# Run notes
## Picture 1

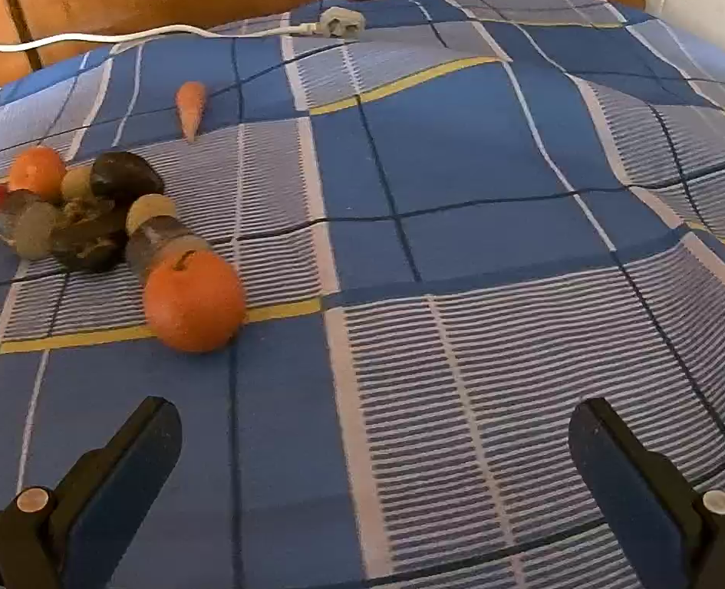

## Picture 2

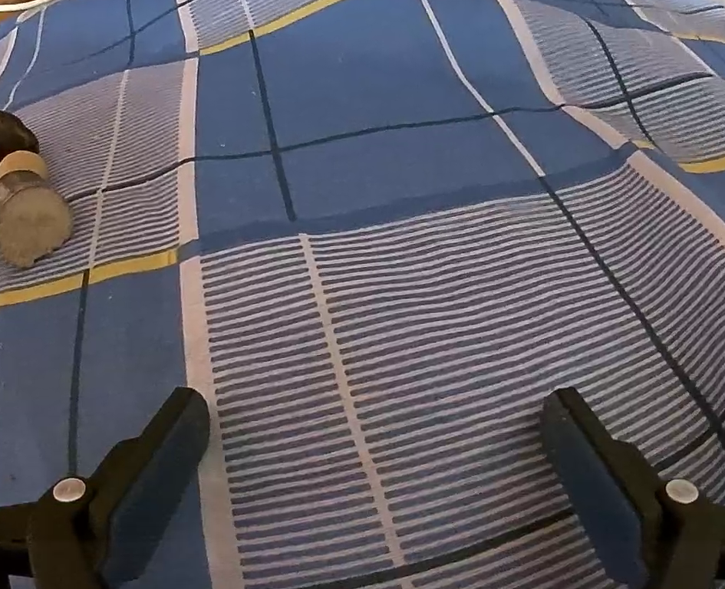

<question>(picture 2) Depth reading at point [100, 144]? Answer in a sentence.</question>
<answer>The scene depth at point [100, 144] is 0.193 m.</answer>
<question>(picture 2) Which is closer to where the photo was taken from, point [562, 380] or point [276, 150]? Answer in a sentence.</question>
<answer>Out of point [562, 380] and point [276, 150], closest to the camera is point [562, 380].</answer>
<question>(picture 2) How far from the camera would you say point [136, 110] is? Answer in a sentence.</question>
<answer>From the lens, point [136, 110] is about 0.206 m away.</answer>
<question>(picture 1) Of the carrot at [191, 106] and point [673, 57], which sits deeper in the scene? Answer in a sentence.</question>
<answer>Looking at the carrot at [191, 106] and point [673, 57], the one further back is point [673, 57].</answer>
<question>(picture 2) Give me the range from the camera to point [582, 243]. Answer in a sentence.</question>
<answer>Measured from the camera, point [582, 243] is 0.149 m away.</answer>
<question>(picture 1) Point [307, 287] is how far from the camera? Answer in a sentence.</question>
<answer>Relative to the camera, point [307, 287] sits at a depth of 0.197 m.</answer>
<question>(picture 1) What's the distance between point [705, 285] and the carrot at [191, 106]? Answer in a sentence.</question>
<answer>The estimated distance from the carrot at [191, 106] to point [705, 285] is 0.315 m.</answer>
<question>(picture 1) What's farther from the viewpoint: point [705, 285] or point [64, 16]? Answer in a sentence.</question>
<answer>In terms of distance to the camera, between point [705, 285] and point [64, 16] the larger belongs to point [64, 16].</answer>
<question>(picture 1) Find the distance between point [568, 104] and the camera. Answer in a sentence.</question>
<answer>The image puts point [568, 104] at a depth of 0.243 m.</answer>
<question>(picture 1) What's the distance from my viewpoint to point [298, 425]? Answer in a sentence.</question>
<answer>The scene depth at point [298, 425] is 0.157 m.</answer>
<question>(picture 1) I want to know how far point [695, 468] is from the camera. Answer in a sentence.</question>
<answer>In camera coordinates, point [695, 468] has a depth of 0.127 m.</answer>
